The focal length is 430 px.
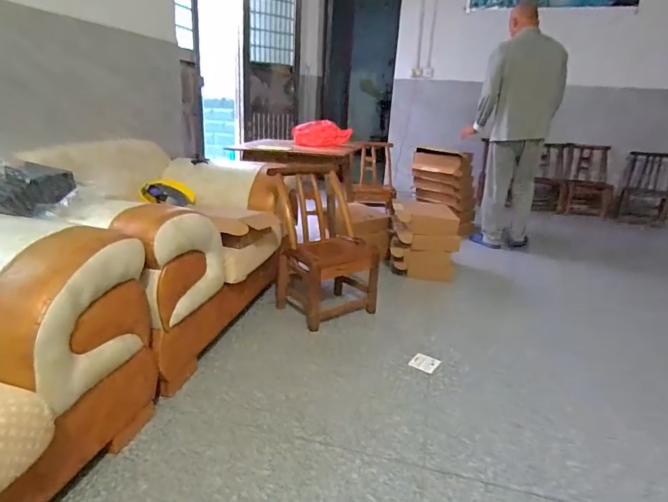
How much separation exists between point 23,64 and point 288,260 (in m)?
1.365

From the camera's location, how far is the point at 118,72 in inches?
85.86

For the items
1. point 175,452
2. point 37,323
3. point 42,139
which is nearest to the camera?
point 37,323

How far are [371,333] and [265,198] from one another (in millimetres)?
806

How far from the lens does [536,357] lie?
1.814 metres

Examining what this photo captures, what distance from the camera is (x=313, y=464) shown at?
111.2cm

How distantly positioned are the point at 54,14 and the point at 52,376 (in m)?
1.688

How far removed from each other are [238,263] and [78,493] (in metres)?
0.839

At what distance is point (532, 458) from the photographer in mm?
1183

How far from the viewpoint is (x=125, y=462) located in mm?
1088

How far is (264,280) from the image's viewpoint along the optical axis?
1.898m

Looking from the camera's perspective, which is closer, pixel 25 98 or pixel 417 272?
pixel 25 98

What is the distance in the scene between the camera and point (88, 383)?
959 mm

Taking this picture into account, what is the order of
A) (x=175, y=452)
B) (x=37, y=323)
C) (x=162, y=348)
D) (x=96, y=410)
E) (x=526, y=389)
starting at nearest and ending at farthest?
(x=37, y=323)
(x=96, y=410)
(x=175, y=452)
(x=162, y=348)
(x=526, y=389)

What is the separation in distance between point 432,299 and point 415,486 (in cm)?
119.2

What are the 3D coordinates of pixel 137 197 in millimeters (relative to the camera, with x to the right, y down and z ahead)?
(-851, -229, 1809)

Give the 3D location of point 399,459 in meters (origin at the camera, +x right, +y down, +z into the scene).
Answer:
(0.176, 0.565, 1.165)

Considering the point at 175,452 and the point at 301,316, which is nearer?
the point at 175,452

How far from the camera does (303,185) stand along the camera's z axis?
199.6cm

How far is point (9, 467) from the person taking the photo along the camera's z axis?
705mm

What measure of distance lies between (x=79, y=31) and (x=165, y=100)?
0.606 metres

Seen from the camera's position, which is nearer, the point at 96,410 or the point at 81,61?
the point at 96,410

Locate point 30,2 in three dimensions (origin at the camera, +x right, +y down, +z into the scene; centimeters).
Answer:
(-122.0, -99.6, 165.9)
